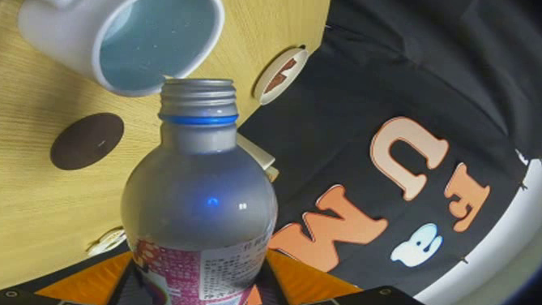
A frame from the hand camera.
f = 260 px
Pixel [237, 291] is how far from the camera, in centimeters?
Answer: 11.2 centimeters
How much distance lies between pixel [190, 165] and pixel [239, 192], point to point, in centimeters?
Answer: 2.1 centimeters
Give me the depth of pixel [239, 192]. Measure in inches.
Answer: 3.7 inches
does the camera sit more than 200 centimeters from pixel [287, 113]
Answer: No
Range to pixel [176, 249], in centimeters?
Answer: 8.6 centimeters
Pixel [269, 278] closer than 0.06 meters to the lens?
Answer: No
